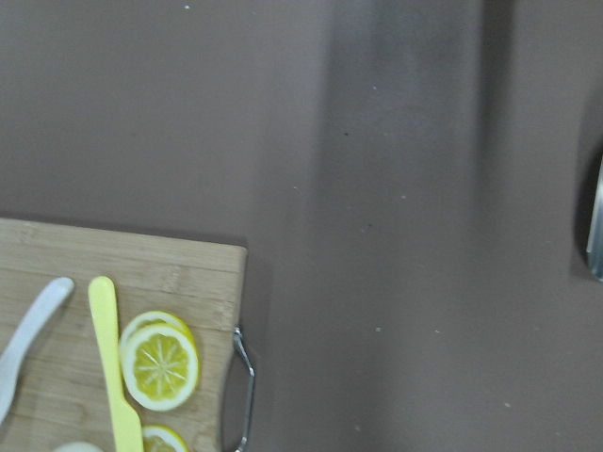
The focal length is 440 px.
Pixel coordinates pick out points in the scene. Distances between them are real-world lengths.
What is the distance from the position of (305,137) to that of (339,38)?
0.089m

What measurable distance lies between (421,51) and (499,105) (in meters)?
0.076

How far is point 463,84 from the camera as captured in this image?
34.5 centimetres

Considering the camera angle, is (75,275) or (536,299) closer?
(536,299)

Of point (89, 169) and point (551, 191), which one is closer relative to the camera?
point (551, 191)

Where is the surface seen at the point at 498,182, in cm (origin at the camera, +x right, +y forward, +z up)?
(15.0, 33.3, 3.2)

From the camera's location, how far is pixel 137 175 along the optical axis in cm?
37.5

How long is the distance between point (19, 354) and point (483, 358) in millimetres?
359

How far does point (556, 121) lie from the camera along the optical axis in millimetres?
332

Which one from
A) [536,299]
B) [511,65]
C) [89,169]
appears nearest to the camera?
[536,299]

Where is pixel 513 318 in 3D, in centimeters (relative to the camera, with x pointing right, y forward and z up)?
(15.5, 32.0, -6.9)

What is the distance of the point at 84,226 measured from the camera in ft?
1.235

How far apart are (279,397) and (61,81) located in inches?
13.31

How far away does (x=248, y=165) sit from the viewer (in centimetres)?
36.2

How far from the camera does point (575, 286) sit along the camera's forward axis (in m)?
0.316

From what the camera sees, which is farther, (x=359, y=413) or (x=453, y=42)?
(x=453, y=42)

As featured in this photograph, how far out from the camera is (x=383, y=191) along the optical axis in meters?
0.344

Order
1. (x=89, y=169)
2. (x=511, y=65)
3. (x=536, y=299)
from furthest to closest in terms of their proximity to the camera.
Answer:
(x=89, y=169)
(x=511, y=65)
(x=536, y=299)

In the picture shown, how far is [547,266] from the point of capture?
0.321 m

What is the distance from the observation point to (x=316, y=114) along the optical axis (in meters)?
0.359

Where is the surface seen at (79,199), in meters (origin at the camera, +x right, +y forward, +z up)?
(-0.195, 0.380, 0.022)

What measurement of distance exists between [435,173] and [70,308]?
31.1cm

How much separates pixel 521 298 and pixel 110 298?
311 mm
